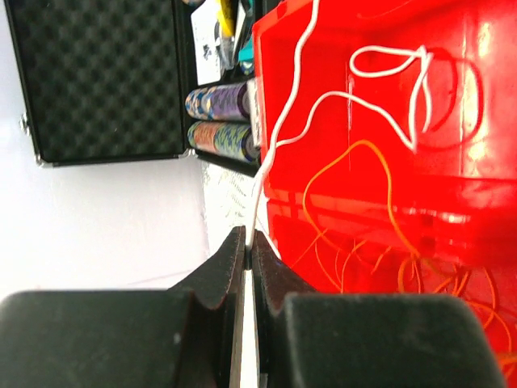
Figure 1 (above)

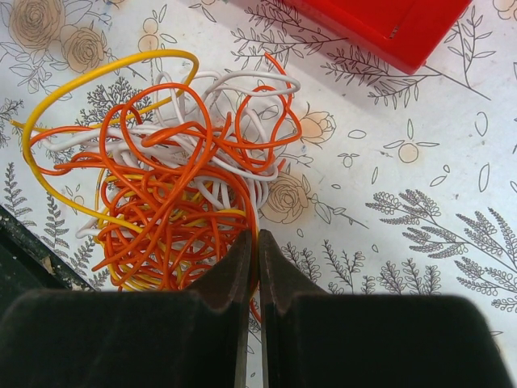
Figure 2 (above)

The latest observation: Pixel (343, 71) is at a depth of 15.6cm.
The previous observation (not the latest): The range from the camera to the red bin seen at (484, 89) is 16.6cm.
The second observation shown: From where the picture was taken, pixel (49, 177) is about 19.6cm away.
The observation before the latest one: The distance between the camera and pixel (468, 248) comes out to 11.3cm.
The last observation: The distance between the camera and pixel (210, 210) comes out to 13.5cm.
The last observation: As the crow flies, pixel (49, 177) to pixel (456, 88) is 23.1cm.
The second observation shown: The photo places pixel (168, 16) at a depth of 17.4cm.
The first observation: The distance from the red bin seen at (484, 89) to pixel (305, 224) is 12.1cm.
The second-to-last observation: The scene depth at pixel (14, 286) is 46.3cm.
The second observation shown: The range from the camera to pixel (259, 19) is 16.4cm.
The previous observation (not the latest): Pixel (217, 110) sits 35.8cm from the camera.
